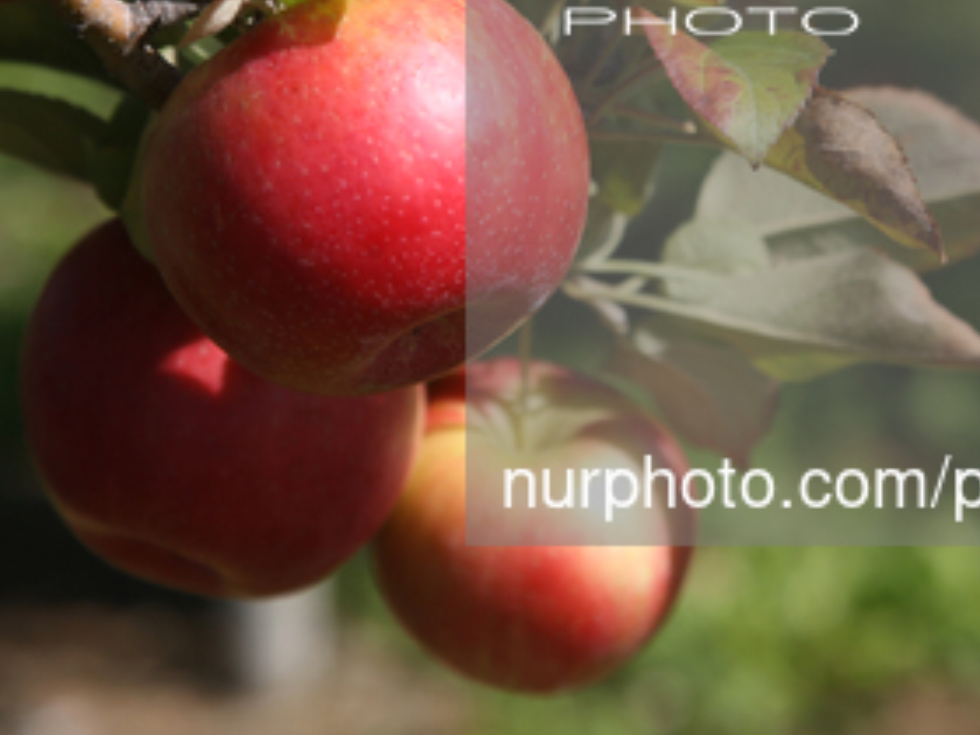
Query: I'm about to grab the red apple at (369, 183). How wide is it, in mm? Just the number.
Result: 72
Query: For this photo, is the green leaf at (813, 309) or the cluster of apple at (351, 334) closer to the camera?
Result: cluster of apple
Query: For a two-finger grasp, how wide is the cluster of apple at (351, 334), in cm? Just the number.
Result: 11.4
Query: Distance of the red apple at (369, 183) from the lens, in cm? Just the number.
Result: 38.6
